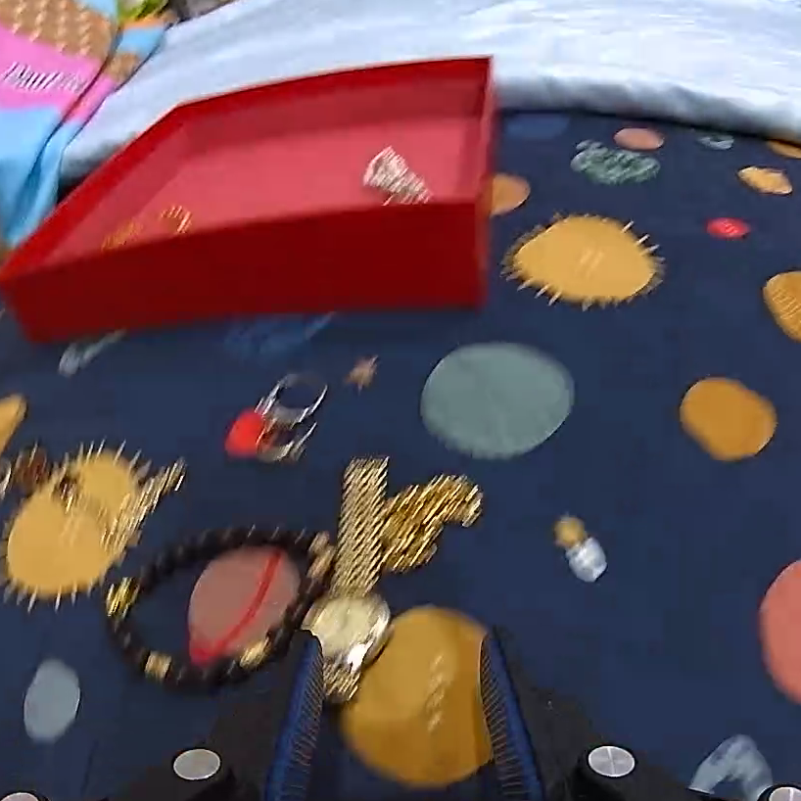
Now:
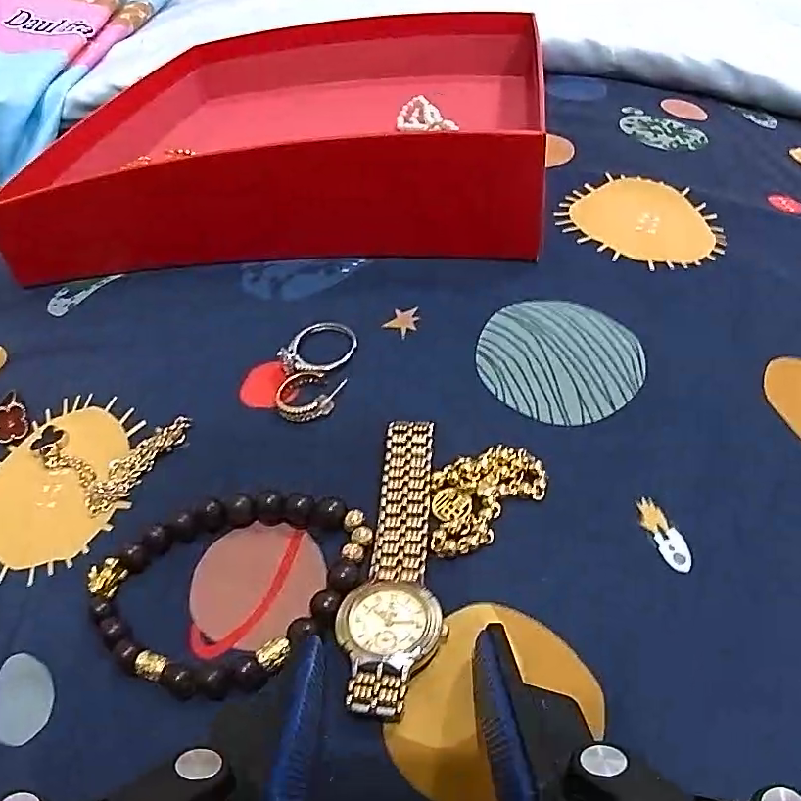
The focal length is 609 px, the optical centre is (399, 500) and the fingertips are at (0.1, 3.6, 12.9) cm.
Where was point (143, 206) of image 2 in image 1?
[139, 276]
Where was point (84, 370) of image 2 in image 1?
[95, 420]
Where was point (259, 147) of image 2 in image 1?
[236, 223]
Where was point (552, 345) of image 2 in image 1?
[491, 383]
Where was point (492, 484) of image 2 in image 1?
[435, 508]
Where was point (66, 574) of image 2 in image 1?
[86, 599]
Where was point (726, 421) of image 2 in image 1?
[644, 443]
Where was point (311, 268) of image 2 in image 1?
[286, 324]
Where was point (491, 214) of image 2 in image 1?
[438, 273]
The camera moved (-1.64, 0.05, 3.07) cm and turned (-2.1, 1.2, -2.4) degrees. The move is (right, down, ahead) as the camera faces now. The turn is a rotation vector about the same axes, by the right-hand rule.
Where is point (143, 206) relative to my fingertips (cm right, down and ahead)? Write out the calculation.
In image 1: (139, 276)
Lens distortion: too large to triangulate
Depth by eye ≈ 19.6 cm
Right of the camera ≈ -9.7 cm
Down from the camera ≈ -11.1 cm
From the fingertips = (right, down, depth) - fingertips = (-9.7, -11.1, 19.6) - (0.1, 3.6, 12.9) = (-9.8, -14.7, 6.7) cm
Would the fingertips close on that exact spot? no
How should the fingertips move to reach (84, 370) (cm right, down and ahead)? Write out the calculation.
In image 1: (95, 420)
Lens distortion: too large to triangulate
Depth by eye ≈ 19.6 cm
Right of the camera ≈ -11.4 cm
Down from the camera ≈ -4.7 cm
From the fingertips = (right, down, depth) - fingertips = (-11.4, -4.7, 19.6) - (0.1, 3.6, 12.9) = (-11.5, -8.3, 6.7) cm
Would the fingertips close on that exact spot? no
